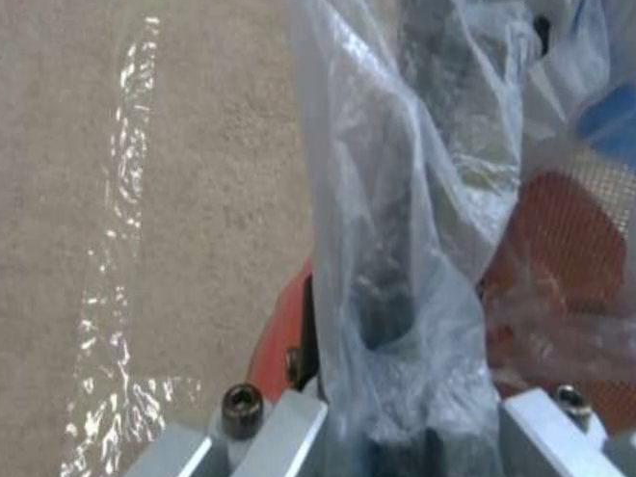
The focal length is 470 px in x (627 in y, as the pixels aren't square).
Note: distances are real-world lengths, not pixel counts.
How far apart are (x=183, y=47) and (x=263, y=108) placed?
0.10 m

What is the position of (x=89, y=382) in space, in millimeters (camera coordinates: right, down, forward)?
(-186, 88, 387)

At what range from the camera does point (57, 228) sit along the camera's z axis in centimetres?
42.5

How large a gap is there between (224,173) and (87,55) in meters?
0.17

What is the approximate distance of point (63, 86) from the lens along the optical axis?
0.48 m

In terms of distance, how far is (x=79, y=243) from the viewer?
1.397 feet

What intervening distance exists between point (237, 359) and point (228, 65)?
10.02 inches

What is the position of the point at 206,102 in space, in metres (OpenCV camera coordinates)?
(-0.117, -0.108, 0.512)

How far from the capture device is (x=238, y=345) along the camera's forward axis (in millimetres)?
429

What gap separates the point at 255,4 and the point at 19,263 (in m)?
0.34

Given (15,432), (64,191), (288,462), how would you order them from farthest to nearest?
(64,191)
(15,432)
(288,462)

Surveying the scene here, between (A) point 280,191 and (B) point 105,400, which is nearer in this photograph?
(B) point 105,400

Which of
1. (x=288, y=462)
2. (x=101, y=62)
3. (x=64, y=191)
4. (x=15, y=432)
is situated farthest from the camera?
(x=101, y=62)

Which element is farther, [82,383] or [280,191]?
[280,191]

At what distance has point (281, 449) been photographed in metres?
0.08

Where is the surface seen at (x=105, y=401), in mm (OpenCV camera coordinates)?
(-173, 100, 386)

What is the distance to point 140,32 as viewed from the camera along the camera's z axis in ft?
1.71

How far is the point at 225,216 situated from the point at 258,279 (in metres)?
0.06

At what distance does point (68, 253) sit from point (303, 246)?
213 millimetres

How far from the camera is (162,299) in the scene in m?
0.43

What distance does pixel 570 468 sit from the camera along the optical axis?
71 millimetres

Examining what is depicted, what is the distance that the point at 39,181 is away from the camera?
437 millimetres

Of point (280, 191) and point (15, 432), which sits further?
point (280, 191)
